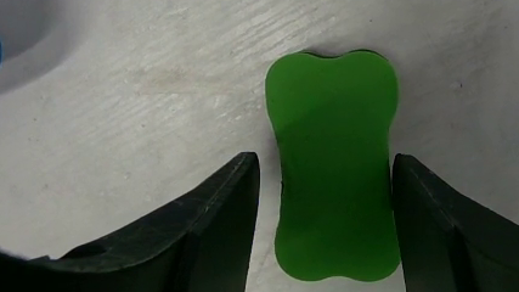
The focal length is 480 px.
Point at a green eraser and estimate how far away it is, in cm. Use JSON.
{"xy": [332, 105], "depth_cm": 14.0}
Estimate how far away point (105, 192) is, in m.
0.176
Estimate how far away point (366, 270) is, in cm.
14.8
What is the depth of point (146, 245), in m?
0.077
